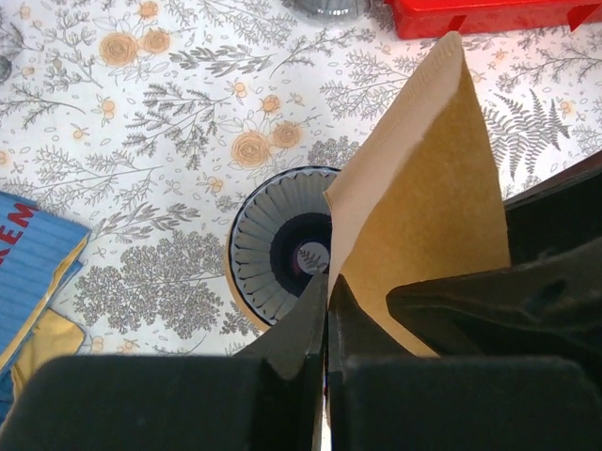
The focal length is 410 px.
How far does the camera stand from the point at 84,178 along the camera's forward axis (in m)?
0.43

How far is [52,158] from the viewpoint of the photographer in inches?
17.18

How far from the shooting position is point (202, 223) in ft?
1.39

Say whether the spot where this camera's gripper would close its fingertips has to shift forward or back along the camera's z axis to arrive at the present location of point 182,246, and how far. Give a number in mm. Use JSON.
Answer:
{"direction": "forward", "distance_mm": 272}

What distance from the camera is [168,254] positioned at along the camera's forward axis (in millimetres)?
420

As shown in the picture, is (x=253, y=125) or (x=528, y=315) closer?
(x=528, y=315)

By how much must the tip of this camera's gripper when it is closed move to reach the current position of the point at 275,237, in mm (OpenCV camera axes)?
(-28, -12, 124)

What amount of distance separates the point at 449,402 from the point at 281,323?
0.07 meters

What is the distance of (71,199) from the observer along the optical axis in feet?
1.41

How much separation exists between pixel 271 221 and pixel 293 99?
0.23 meters

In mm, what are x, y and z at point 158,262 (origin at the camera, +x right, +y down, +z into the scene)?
(-142, 37, 419)

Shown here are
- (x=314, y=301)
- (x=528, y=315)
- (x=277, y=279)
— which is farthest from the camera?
(x=277, y=279)

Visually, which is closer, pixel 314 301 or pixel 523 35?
pixel 314 301

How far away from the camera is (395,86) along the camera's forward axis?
44.2cm

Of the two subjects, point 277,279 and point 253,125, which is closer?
point 277,279

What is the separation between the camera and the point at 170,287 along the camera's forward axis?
415mm

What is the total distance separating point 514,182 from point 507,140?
49mm

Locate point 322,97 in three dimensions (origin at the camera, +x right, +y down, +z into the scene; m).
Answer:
(0.024, -0.140, 0.441)

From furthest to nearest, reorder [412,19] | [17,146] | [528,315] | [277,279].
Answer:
[17,146] → [412,19] → [277,279] → [528,315]

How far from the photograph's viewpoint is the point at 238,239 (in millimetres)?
230

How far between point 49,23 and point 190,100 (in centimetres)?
17.4

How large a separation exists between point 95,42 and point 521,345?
0.51 meters

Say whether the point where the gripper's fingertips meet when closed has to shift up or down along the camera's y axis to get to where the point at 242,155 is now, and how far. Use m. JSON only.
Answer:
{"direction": "up", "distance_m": 0.094}

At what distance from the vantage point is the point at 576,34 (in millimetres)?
448

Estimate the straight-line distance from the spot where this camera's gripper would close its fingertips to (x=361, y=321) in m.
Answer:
0.05

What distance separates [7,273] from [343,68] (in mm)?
390

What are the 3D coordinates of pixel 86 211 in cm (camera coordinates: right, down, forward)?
(-21.6, -1.4, 42.7)
